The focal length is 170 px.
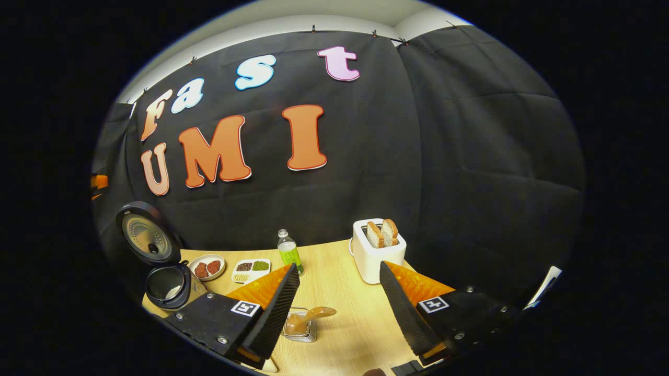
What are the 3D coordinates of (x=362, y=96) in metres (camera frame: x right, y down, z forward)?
(0.132, -0.491, 0.634)

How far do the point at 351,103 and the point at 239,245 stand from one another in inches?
36.98

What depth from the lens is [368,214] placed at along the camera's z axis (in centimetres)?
78.4

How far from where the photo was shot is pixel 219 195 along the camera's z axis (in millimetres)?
625

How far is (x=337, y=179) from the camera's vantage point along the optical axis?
722mm

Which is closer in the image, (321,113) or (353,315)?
(353,315)

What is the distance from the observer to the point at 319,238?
2.582ft

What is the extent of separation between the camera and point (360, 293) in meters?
0.403

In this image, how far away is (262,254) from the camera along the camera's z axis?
0.672 meters

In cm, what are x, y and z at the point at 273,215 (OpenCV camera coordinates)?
(-27.3, 12.2, 70.8)

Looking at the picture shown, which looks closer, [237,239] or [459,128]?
[459,128]

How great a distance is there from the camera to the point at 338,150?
2.255 ft

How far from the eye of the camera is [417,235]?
0.813 m

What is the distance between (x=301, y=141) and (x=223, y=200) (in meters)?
0.462

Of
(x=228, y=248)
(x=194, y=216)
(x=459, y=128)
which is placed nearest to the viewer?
(x=459, y=128)

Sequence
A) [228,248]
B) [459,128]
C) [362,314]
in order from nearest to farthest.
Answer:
1. [362,314]
2. [459,128]
3. [228,248]

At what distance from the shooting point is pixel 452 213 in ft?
1.974

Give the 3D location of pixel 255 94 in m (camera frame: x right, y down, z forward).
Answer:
(-0.333, -0.472, 0.539)

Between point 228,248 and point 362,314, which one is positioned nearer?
point 362,314

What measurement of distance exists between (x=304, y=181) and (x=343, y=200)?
7.84 inches

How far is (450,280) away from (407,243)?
373mm

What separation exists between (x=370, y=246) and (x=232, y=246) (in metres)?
0.703

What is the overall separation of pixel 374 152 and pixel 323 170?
0.245 m
